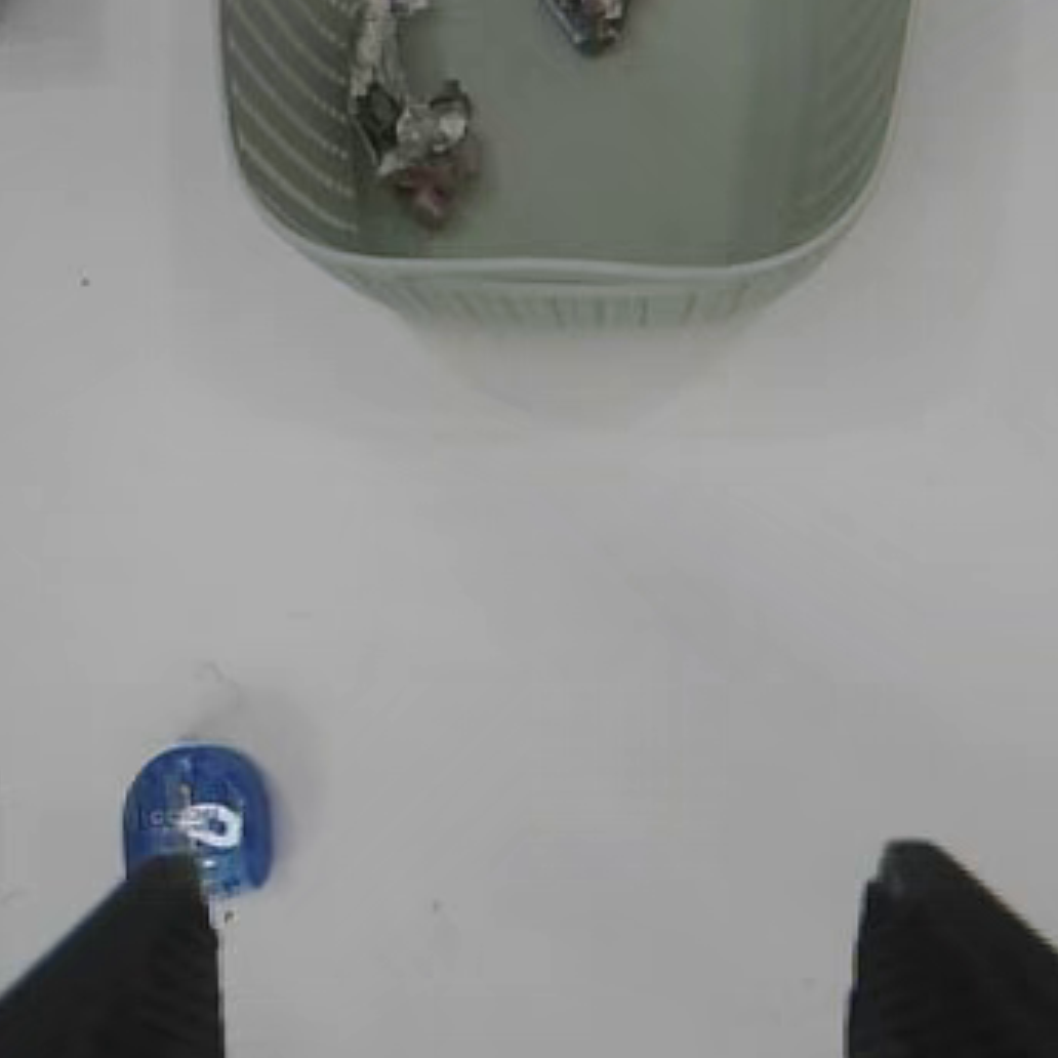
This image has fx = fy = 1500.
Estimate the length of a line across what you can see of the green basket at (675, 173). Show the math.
Real size ≈ 14.8 cm
Edges: (229, 112), (890, 112)
Size in pixels = 890 - 229 = 661 px
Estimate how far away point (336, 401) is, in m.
0.422
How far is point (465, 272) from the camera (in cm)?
32.1
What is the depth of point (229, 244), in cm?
42.9
